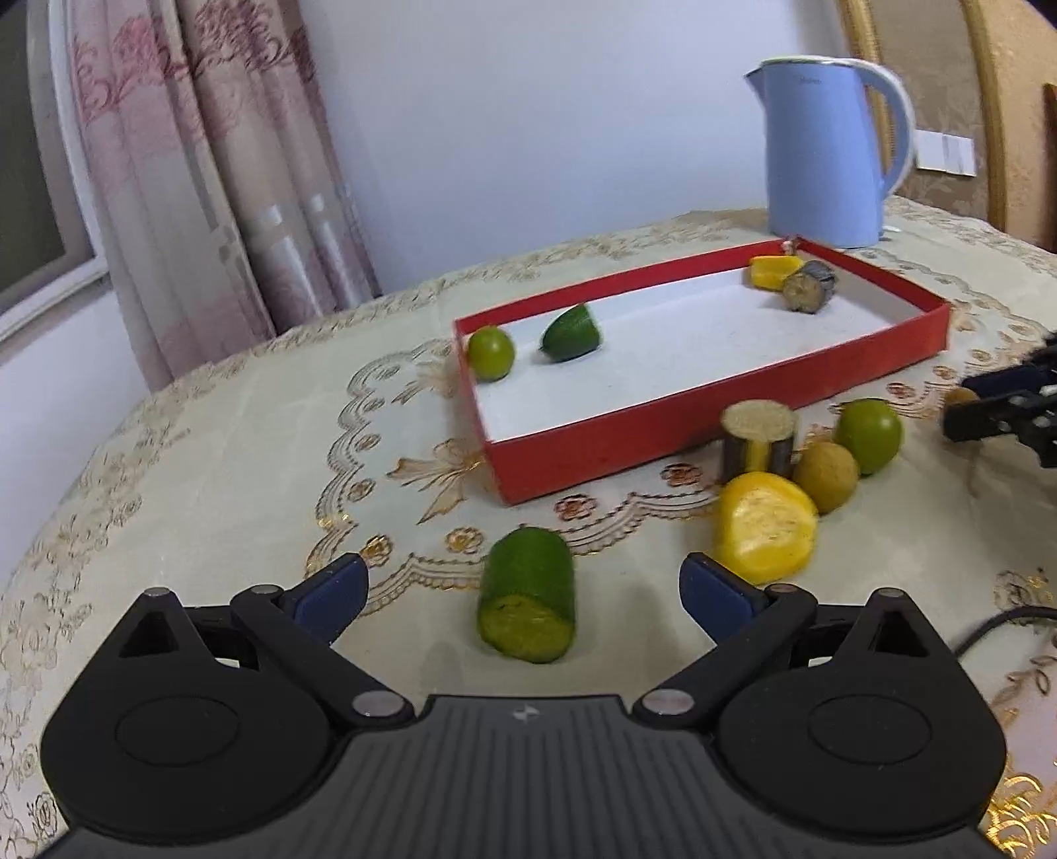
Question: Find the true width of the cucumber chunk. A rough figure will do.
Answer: ~3 centimetres

